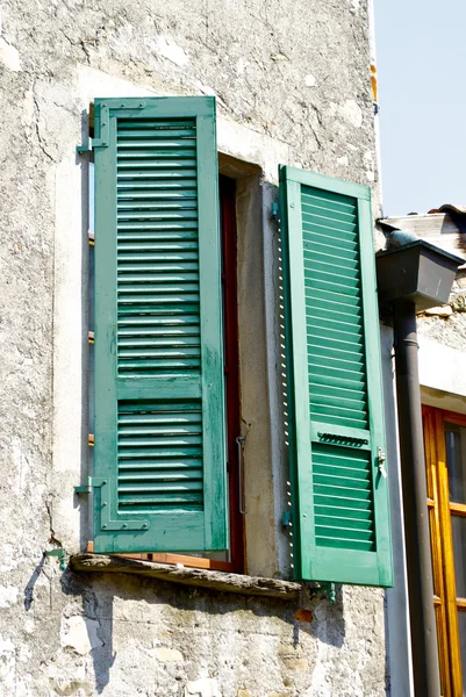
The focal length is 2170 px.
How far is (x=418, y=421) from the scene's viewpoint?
8.96 meters

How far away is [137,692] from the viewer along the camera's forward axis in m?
7.22

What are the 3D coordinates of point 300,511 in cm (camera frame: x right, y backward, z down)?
(25, -798, 60)

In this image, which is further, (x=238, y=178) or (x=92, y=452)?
(x=238, y=178)

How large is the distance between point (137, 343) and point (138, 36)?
4.77 feet

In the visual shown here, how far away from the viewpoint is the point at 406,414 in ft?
29.4

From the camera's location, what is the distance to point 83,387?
7.53 meters

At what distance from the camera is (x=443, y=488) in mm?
9542

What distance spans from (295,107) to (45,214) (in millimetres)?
1892

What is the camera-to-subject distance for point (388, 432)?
29.6 ft

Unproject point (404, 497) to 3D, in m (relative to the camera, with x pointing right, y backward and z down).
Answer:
(0.70, -8.79, 0.60)

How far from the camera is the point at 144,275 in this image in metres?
7.78

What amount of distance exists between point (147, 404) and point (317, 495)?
90 centimetres

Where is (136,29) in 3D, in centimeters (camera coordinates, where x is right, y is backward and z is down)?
(-38, -845, -124)

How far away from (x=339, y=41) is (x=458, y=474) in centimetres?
201

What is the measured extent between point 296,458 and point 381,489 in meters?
0.46

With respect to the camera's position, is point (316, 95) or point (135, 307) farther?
point (316, 95)

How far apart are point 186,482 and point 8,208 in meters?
1.12

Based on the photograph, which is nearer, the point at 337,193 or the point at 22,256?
the point at 22,256

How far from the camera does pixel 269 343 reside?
8.46 meters

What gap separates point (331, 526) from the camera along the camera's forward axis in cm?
809
